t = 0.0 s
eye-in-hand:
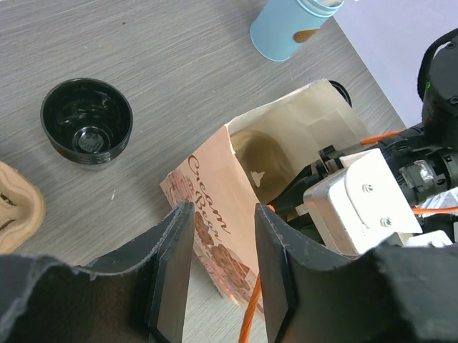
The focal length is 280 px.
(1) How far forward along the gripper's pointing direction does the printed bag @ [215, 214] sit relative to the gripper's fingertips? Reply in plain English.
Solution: Something like 58 mm.
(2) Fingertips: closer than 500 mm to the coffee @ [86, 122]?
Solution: yes
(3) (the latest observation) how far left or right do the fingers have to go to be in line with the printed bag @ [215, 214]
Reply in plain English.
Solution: 10 mm left, roughly.
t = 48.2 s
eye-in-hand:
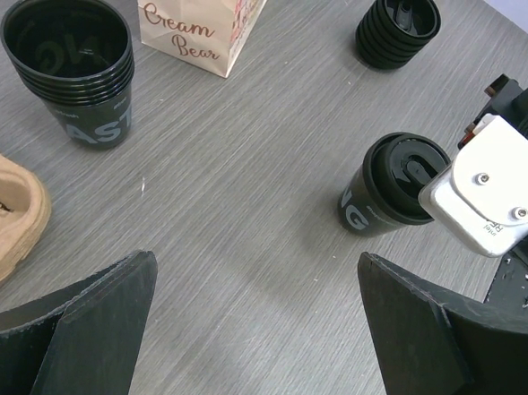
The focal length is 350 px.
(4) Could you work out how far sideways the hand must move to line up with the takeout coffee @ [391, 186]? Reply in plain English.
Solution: Looks like 111 mm right.
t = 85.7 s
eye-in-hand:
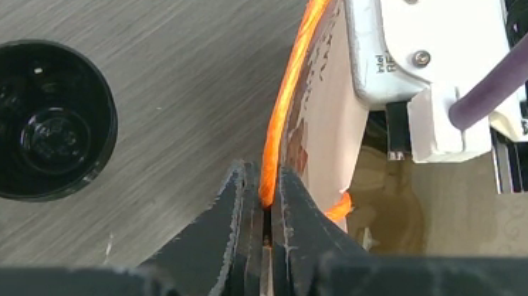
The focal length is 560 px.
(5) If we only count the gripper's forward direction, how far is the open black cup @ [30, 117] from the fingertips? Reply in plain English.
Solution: That'd be 156 mm.
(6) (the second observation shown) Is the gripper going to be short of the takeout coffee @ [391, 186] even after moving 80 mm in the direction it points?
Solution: yes
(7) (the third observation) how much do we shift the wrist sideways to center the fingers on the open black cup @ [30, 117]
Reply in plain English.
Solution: 164 mm left, approximately.
